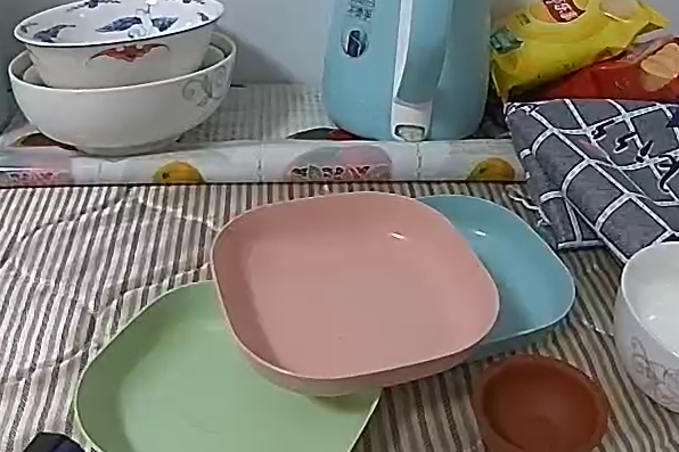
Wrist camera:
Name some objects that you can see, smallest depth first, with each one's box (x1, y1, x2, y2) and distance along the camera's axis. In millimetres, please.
- pink plate: [212, 191, 499, 395], 388 mm
- blue plate: [422, 194, 576, 360], 439 mm
- white bowl: [9, 34, 236, 156], 485 mm

